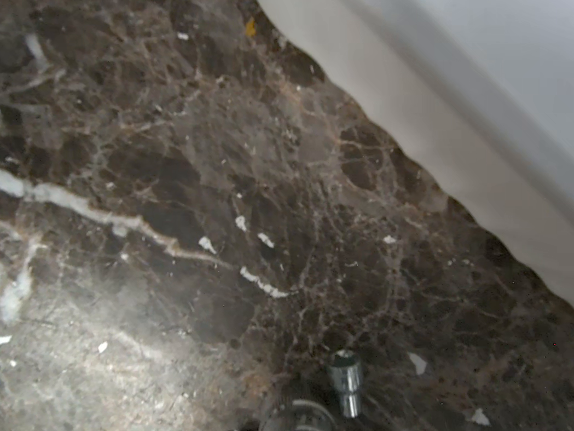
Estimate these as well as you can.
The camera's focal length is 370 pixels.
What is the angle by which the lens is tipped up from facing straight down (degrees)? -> 3 deg
